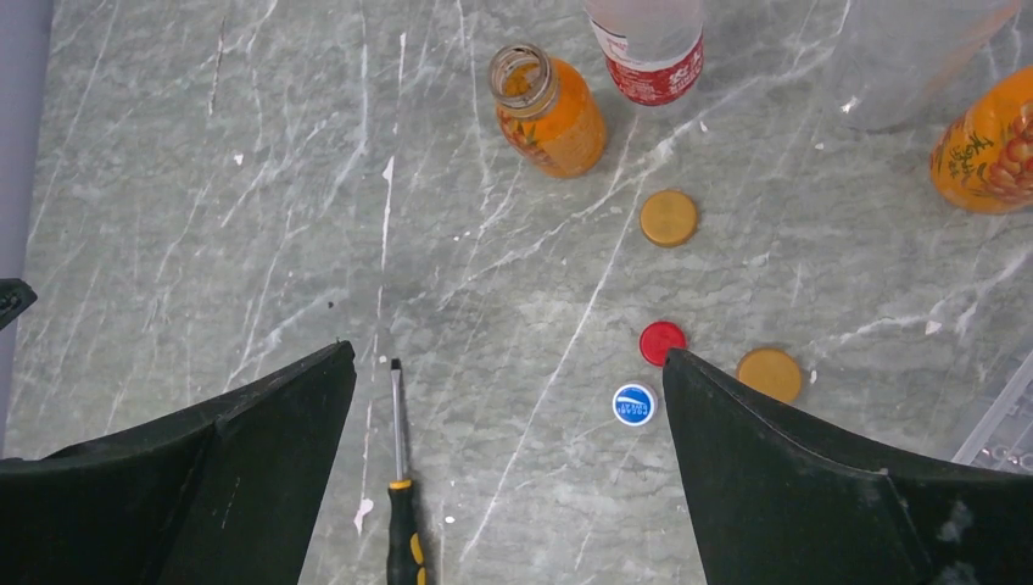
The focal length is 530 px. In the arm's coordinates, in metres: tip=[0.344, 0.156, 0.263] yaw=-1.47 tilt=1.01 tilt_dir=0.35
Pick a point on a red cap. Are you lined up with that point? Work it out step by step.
Red cap: at (654, 346)
Where the gripper would land if it went straight down: (641, 346)
Error right in the picture ≈ 0.009 m
Error up in the picture ≈ -0.001 m
Picture right, in the arm's axes = (cos(yaw), sin(yaw)) = (cos(-1.47), sin(-1.47)) = (0.101, -0.995)
Picture up, in the arm's axes = (-sin(yaw), cos(yaw)) = (0.995, 0.101)
Move = error right × picture right + error up × picture up = 0.009 × (0.101, -0.995) + (-0.001) × (0.995, 0.101) = (0.000, -0.009) m
Target = tip + move = (0.344, 0.156) + (0.000, -0.009) = (0.344, 0.147) m
Length of the move = √(0.000² + (-0.009)²) = 0.009 m
Lined up (within 0.02 m)? 0.009 < 0.02, so yes
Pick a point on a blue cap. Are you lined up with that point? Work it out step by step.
Blue cap: at (632, 399)
Where the gripper would land if it went straight down: (641, 346)
Error right in the picture ≈ -0.006 m
Error up in the picture ≈ -0.037 m
Picture right, in the arm's axes = (cos(yaw), sin(yaw)) = (cos(-1.47), sin(-1.47)) = (0.101, -0.995)
Picture up, in the arm's axes = (-sin(yaw), cos(yaw)) = (0.995, 0.101)
Move = error right × picture right + error up × picture up = -0.006 × (0.101, -0.995) + (-0.037) × (0.995, 0.101) = (-0.037, 0.002) m
Target = tip + move = (0.344, 0.156) + (-0.037, 0.002) = (0.307, 0.158) m
Length of the move = √((-0.037)² + 0.002²) = 0.037 m
Lined up (within 0.02 m)? 0.037 ≥ 0.02, so no
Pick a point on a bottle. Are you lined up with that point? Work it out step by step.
Bottle: at (647, 29)
Where the gripper would land if it went straight down: (641, 346)
Error right in the picture ≈ 0.026 m
Error up in the picture ≈ 0.159 m
Picture right, in the arm's axes = (cos(yaw), sin(yaw)) = (cos(-1.47), sin(-1.47)) = (0.101, -0.995)
Picture up, in the arm's axes = (-sin(yaw), cos(yaw)) = (0.995, 0.101)
Move = error right × picture right + error up × picture up = 0.026 × (0.101, -0.995) + 0.159 × (0.995, 0.101) = (0.161, -0.010) m
Target = tip + move = (0.344, 0.156) + (0.161, -0.010) = (0.505, 0.146) m
Length of the move = √(0.161² + (-0.010)²) = 0.161 m
Lined up (within 0.02 m)? 0.161 ≥ 0.02, so no
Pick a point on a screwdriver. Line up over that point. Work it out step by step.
Screwdriver: at (403, 560)
Where the gripper would land if it went straight down: (641, 346)
Error right in the picture ≈ -0.183 m
Error up in the picture ≈ -0.166 m
Picture right, in the arm's axes = (cos(yaw), sin(yaw)) = (cos(-1.47), sin(-1.47)) = (0.101, -0.995)
Picture up, in the arm's axes = (-sin(yaw), cos(yaw)) = (0.995, 0.101)
Move = error right × picture right + error up × picture up = -0.183 × (0.101, -0.995) + (-0.166) × (0.995, 0.101) = (-0.184, 0.165) m
Target = tip + move = (0.344, 0.156) + (-0.184, 0.165) = (0.160, 0.321) m
Length of the move = √((-0.184)² + 0.165²) = 0.247 m
Lined up to begin with (within 0.02 m)? 0.247 ≥ 0.02, so no
